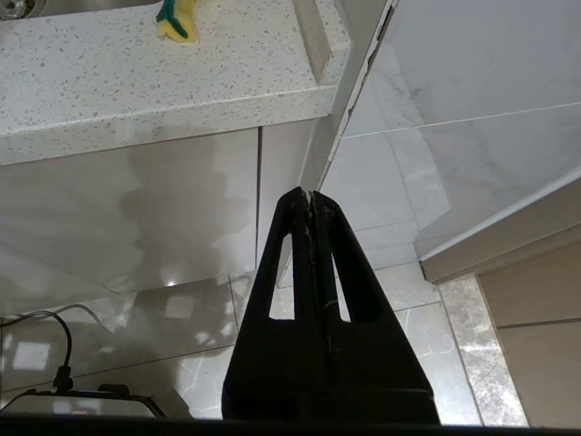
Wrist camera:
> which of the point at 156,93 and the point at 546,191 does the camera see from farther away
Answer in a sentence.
The more distant is the point at 546,191.
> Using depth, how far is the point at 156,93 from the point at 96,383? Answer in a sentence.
That's roughly 848 millimeters.
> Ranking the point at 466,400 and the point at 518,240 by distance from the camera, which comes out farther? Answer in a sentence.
It's the point at 466,400.
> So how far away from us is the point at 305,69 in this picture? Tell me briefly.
Roughly 301 millimeters.
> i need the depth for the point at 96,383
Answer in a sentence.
It's 883 millimeters away.
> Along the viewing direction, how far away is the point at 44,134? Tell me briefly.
275 millimeters from the camera.
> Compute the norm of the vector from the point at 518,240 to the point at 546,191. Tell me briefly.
Just about 116 millimeters.
